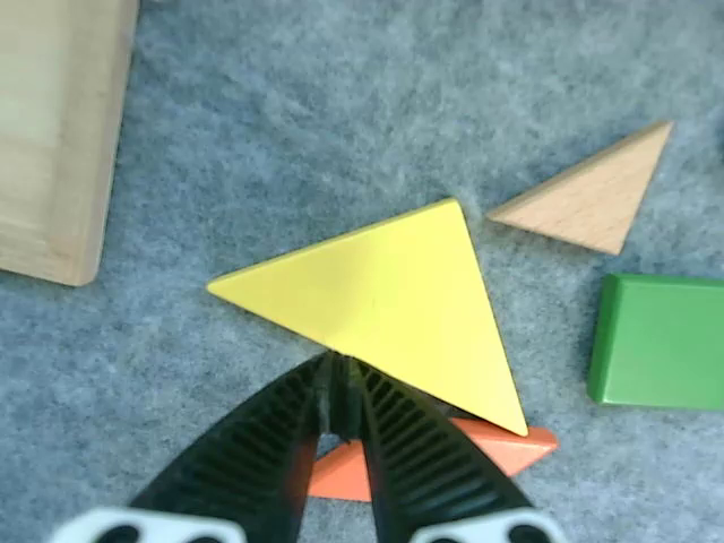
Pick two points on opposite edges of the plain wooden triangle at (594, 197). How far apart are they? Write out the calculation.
Physical size ≈ 2.4 cm
Opposite edges: (577, 164), (621, 247)
Size in pixels = sqrt((621 - 577)^2 + (247 - 164)^2) = 94 px
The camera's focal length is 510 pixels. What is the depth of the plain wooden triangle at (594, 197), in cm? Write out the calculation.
Distance from the camera = focal length * physical size / size in pixels = 510 * 2.4 / 94 = 13.0 cm
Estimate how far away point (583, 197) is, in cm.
12.5
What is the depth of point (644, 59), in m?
0.127
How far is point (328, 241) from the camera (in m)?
0.129
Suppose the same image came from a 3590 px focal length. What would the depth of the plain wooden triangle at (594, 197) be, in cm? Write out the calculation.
Distance from the camera = focal length * physical size / size in pixels = 3590 * 2.4 / 94 = 91.7 cm
